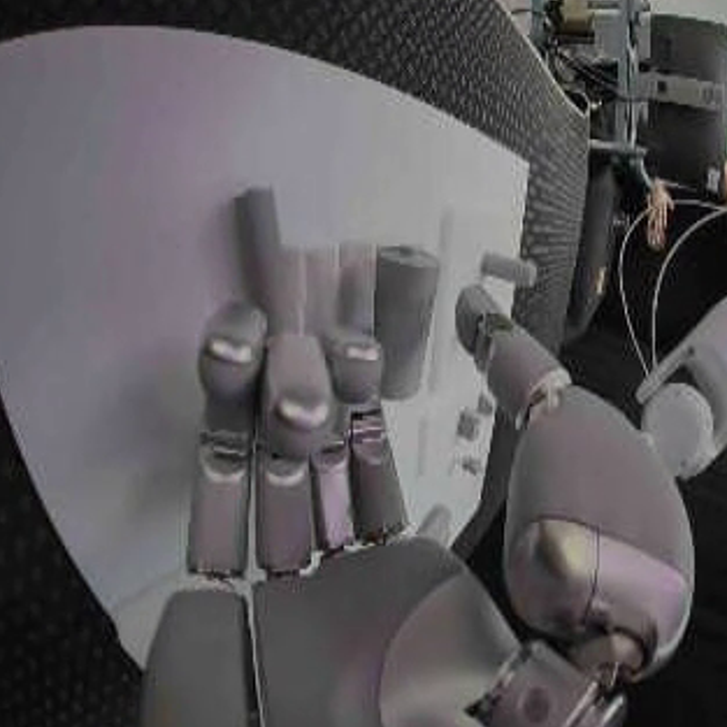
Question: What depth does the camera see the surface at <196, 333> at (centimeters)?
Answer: 11.2 cm.

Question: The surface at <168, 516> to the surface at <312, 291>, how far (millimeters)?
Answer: 101 mm.

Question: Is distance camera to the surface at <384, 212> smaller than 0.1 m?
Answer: No.

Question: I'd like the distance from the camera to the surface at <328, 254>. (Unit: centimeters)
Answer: 14.0 cm.

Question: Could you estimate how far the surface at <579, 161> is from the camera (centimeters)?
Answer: 42.9 cm.

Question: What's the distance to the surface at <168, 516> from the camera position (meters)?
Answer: 0.116 m.

